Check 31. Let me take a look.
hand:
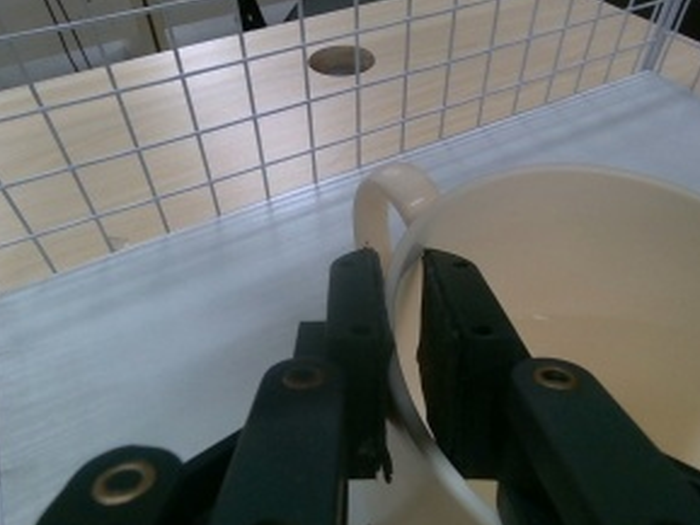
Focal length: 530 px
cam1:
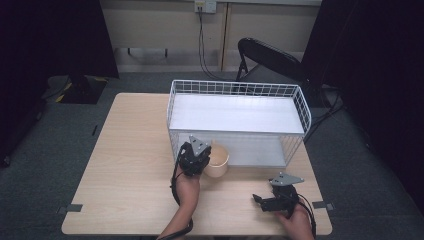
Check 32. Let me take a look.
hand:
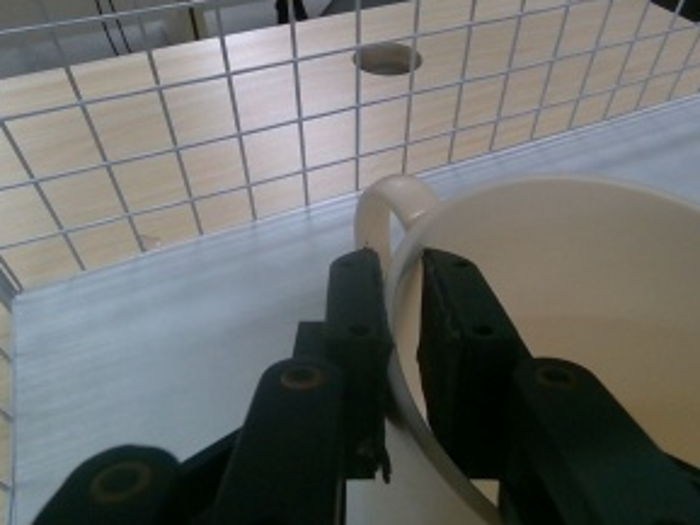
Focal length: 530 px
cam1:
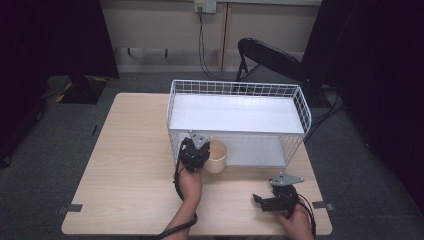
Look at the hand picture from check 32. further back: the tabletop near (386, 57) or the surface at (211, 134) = The tabletop near (386, 57)
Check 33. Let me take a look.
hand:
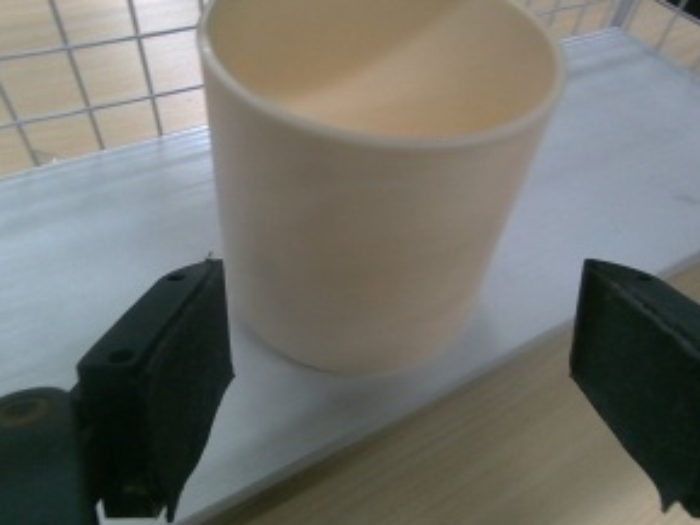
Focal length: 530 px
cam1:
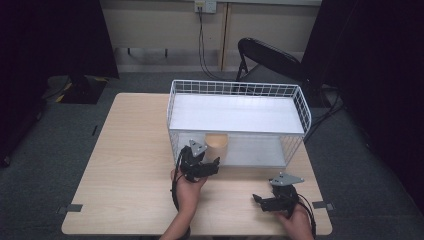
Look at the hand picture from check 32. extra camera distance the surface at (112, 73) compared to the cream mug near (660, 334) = 8 inches
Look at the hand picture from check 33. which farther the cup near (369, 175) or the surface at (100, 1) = The surface at (100, 1)
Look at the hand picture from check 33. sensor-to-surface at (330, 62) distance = 6 inches
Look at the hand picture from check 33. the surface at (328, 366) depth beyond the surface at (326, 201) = 2 inches
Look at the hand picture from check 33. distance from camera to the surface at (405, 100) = 6 inches
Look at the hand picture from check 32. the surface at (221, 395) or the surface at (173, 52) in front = The surface at (221, 395)
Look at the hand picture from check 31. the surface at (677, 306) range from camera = 6 inches
